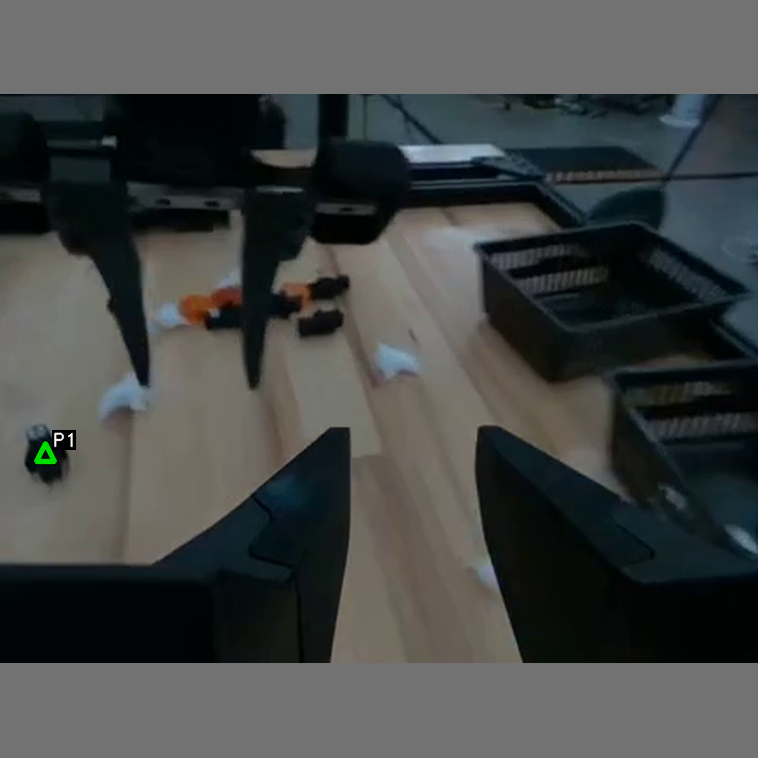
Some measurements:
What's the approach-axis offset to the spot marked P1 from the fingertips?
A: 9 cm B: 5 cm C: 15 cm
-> C: 15 cm
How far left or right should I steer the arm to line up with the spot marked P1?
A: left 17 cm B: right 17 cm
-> A: left 17 cm
